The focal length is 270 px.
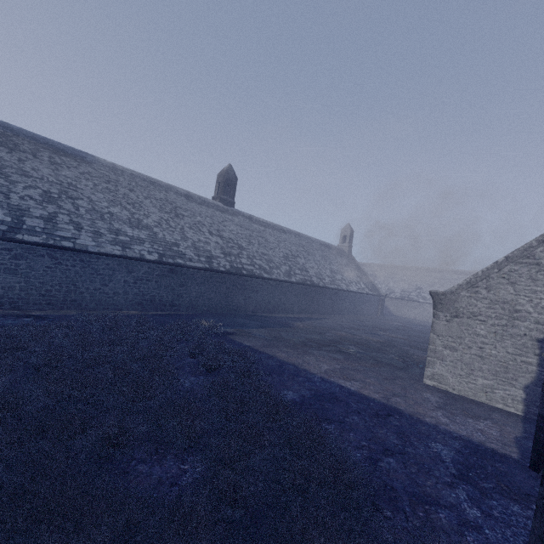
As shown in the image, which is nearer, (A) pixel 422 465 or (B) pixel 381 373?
(A) pixel 422 465

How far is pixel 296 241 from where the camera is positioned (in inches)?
1237

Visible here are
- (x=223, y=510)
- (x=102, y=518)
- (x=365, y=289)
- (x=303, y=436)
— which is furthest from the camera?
(x=365, y=289)

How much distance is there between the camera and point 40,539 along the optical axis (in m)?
2.22

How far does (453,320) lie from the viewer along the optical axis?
9297mm

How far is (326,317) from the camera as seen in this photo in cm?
2597

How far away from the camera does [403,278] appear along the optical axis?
48594 millimetres

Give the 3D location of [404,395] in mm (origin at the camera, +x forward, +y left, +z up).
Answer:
(8109, -3941, -3687)

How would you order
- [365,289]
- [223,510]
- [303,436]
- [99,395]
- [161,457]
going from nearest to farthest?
1. [223,510]
2. [161,457]
3. [303,436]
4. [99,395]
5. [365,289]

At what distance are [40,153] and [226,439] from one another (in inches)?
737

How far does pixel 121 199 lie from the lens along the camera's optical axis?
16.7 m

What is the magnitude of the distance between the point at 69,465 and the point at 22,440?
2.74 ft

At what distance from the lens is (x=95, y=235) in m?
13.6

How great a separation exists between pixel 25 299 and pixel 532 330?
60.3ft

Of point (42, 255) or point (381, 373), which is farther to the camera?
point (42, 255)

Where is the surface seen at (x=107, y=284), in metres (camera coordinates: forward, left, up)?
(13.57, 8.21, -0.61)

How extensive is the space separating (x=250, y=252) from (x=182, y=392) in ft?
55.9

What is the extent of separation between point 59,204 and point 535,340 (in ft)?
65.0

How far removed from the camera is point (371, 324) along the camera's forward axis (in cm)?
2595

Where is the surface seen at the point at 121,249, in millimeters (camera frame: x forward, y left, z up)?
(14016, 7730, 1161)

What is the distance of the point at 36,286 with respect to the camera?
1166 centimetres

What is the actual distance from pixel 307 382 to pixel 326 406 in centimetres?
148

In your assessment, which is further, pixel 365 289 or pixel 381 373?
pixel 365 289
